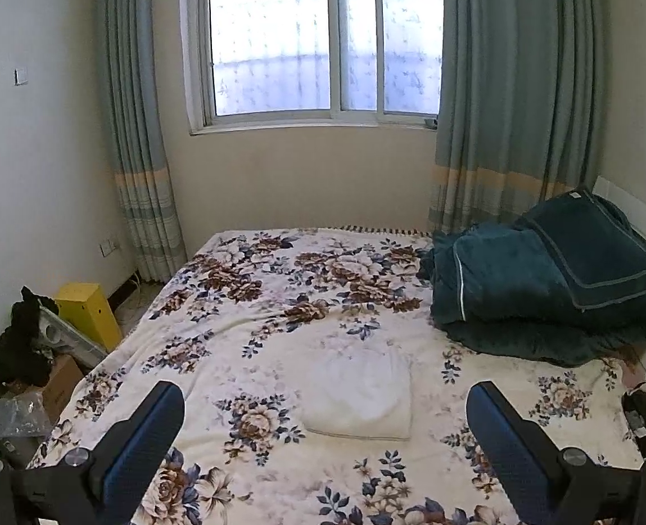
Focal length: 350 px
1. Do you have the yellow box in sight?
Yep
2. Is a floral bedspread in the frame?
Yep
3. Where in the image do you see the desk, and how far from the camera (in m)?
Not in frame
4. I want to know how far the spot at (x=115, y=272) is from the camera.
About 2.12 m
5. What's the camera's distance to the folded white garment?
About 0.82 m
